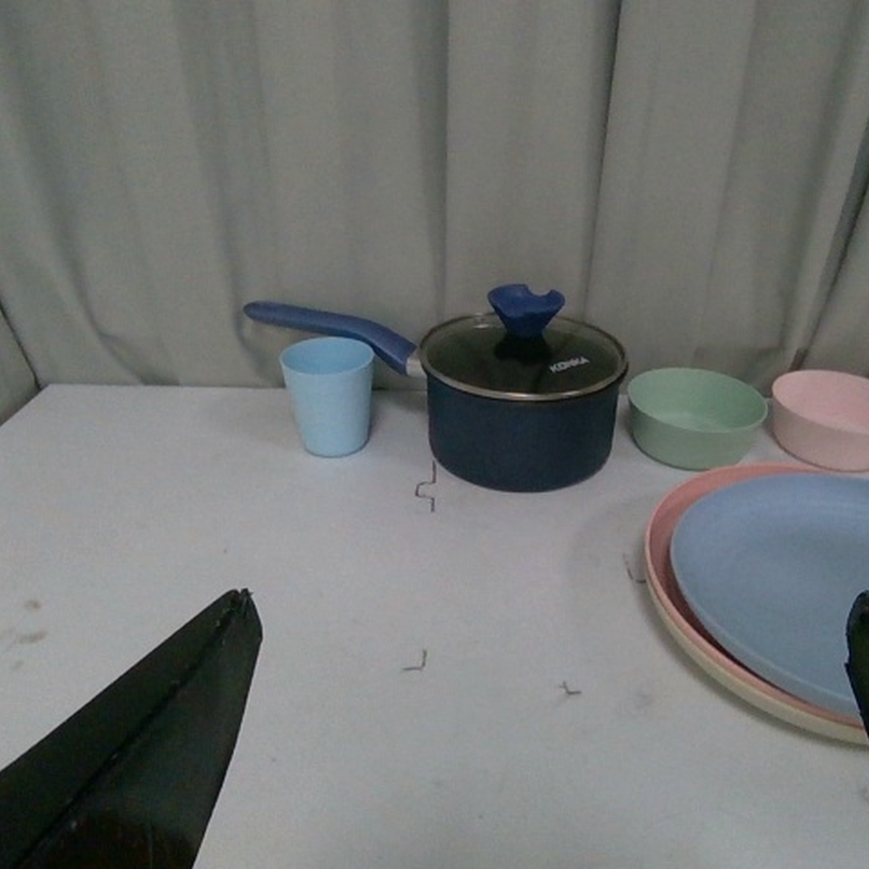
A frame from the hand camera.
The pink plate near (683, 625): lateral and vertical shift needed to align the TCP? Right 4.4 inches; down 8.8 inches
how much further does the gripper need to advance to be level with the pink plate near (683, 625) 8.9 inches
